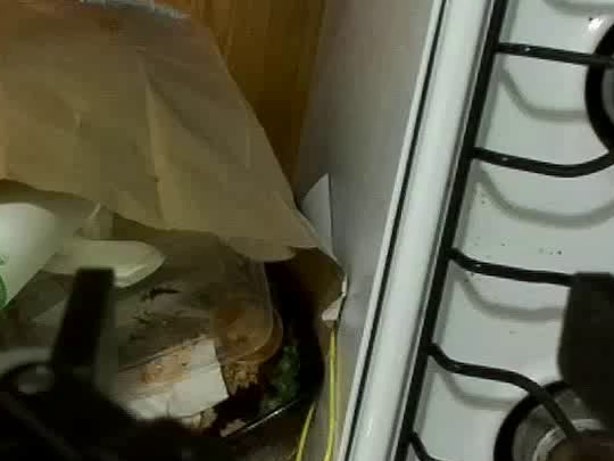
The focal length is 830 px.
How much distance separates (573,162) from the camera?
0.504 m

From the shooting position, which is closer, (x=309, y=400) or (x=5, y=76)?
(x=5, y=76)

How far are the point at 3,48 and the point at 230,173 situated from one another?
20.8 centimetres

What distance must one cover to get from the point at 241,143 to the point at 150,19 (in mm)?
207

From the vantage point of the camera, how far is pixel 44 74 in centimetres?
59.4

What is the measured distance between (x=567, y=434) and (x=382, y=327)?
0.126 metres

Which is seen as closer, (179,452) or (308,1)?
(179,452)

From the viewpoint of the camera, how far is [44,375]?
0.111 metres

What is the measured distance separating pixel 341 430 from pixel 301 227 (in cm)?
15.6

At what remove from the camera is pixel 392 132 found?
53.5 centimetres

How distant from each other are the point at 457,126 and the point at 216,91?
296mm

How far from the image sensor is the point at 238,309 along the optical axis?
2.292ft

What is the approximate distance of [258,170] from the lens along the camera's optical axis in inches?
25.93

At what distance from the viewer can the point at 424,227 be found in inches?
19.30

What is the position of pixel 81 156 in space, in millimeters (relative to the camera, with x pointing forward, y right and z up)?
(521, -145, 48)

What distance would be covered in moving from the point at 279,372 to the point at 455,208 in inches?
10.73

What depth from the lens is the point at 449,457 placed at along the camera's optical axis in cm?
53.9

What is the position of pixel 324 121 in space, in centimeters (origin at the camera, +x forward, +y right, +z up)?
(99.5, 1.9, 12.9)

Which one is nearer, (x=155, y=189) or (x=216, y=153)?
(x=155, y=189)

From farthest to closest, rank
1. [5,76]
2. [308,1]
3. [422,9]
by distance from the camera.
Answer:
1. [308,1]
2. [5,76]
3. [422,9]

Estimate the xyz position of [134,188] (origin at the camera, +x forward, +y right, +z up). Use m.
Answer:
(0.536, -0.113, 0.028)

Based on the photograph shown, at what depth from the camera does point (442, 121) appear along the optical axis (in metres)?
0.478

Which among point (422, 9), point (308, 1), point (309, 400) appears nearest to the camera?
point (422, 9)
